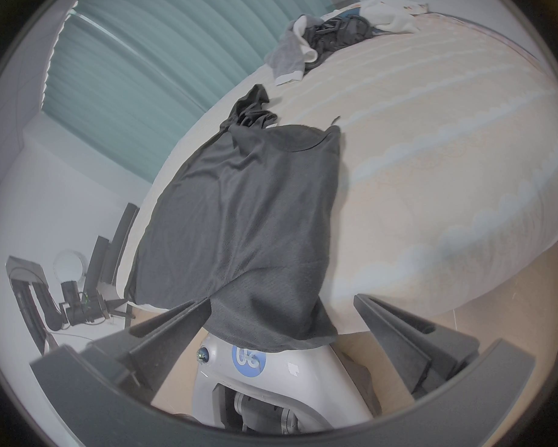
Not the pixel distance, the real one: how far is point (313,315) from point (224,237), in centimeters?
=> 13.0
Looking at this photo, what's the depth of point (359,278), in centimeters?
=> 9.3
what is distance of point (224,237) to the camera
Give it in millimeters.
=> 182
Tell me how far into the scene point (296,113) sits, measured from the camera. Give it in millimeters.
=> 216
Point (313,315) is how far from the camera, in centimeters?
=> 10.1
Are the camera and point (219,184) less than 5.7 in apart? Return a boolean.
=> False
